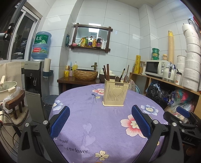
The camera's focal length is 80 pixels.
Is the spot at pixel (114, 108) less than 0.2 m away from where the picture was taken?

no

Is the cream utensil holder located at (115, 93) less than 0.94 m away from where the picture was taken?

yes

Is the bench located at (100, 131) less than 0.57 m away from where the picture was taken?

yes

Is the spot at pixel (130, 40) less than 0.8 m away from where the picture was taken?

no

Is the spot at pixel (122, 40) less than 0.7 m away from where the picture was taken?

no

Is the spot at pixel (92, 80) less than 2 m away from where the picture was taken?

yes

